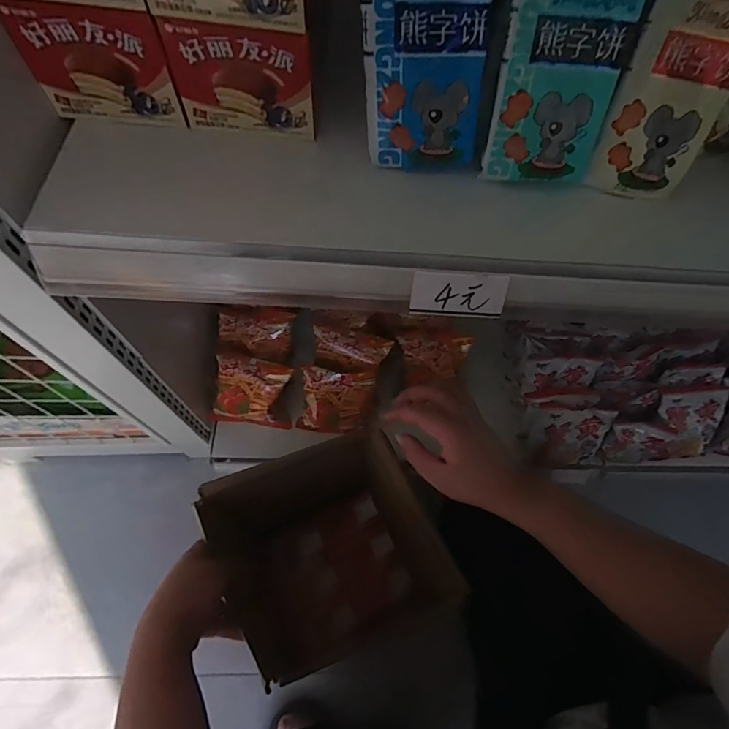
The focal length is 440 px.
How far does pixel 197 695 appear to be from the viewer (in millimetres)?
386

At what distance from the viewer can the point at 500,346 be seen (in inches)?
35.95

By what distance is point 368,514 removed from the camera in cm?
77.6

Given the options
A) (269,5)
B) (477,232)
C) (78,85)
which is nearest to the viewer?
(269,5)

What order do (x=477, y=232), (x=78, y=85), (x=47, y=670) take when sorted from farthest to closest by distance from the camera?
(x=47, y=670), (x=477, y=232), (x=78, y=85)

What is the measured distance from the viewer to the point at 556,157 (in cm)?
34.6

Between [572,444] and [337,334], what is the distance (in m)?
0.451

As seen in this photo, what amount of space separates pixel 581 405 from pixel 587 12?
1.859 feet

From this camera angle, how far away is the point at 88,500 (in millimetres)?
857

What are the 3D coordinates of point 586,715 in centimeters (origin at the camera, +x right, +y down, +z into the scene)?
(20.4, 32.2, 38.5)

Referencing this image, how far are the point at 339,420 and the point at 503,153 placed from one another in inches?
20.41

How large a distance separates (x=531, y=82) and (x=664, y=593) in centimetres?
46.1

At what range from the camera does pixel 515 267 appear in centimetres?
33.3

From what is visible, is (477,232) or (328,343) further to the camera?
(328,343)

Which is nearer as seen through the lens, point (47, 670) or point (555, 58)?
point (555, 58)

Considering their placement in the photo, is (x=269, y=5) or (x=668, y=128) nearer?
(x=269, y=5)

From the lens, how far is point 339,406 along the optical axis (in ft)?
2.468

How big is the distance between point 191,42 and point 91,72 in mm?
91

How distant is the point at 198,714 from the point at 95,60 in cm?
52.9

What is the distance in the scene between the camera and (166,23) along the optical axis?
323 mm

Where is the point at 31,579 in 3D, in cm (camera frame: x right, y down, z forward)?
(-60.0, 39.2, 82.9)

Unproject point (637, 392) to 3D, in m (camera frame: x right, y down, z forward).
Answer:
(0.480, 0.050, 0.743)

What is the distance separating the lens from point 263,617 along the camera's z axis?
532 mm
